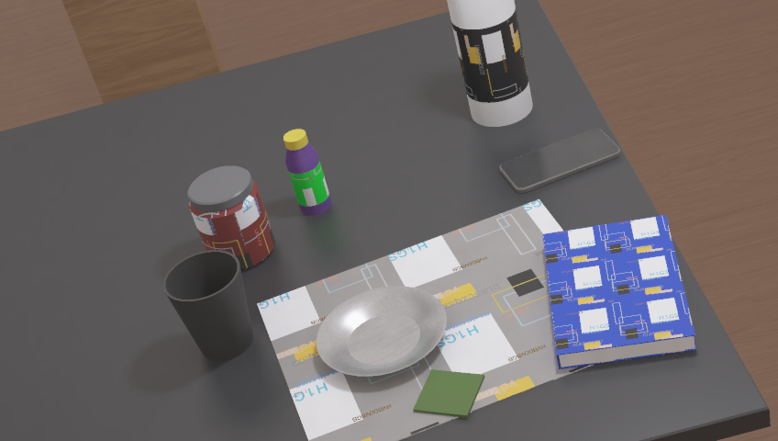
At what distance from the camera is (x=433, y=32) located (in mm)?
2080

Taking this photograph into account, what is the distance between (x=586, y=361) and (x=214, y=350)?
0.436 m

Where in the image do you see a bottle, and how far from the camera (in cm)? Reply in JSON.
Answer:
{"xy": [305, 174], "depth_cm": 170.4}

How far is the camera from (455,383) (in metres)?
1.416

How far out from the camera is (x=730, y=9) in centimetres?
366.3

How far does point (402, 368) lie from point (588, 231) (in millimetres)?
292

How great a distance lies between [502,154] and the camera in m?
1.760

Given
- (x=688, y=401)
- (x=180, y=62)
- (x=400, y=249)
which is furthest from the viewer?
(x=180, y=62)

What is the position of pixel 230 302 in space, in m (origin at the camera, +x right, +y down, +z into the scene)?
(-0.181, 0.094, 1.492)

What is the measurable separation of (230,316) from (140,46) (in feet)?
7.385

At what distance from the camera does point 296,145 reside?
168.6cm

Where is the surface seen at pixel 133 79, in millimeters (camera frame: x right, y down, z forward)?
(-717, -395, 3667)

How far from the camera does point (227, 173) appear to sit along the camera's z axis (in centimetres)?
166.2

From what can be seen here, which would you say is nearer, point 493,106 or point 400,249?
point 400,249

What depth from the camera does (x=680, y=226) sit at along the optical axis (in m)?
2.944

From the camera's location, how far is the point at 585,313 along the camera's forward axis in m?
1.434

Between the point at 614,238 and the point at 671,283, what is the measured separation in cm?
10.9

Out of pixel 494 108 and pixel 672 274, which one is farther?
pixel 494 108

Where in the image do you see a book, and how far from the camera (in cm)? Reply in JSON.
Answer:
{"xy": [616, 293], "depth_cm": 145.0}
